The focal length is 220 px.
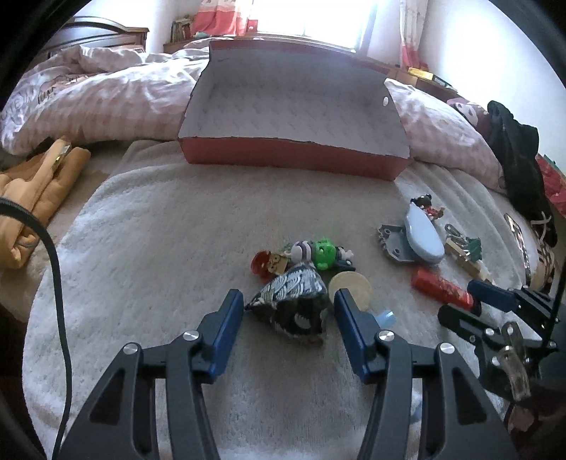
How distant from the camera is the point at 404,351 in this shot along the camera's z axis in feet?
0.200

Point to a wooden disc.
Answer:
(350, 287)

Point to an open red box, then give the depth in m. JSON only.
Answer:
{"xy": [293, 155], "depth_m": 0.224}

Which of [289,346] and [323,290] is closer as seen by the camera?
[323,290]

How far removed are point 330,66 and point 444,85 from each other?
7.754 ft

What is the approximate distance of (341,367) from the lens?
0.107 m

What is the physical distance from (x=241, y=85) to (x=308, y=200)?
0.781 feet

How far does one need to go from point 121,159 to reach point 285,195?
0.891ft

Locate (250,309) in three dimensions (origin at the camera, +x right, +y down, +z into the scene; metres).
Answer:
(-0.022, 0.043, 0.122)

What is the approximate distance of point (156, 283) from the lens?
12.7 cm

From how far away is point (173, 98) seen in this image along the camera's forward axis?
0.247 metres

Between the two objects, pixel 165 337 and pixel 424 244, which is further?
pixel 424 244

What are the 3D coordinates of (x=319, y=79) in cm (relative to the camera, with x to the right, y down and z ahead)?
(5.0, -24.9, 27.3)

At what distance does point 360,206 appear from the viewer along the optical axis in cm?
21.3

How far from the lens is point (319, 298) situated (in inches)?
3.50

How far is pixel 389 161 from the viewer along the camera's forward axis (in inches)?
9.03

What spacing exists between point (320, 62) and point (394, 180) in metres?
0.207

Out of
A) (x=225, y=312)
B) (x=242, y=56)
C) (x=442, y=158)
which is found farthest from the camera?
(x=442, y=158)

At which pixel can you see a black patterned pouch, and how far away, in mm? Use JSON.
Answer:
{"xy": [291, 304], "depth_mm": 90}

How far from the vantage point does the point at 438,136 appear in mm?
315
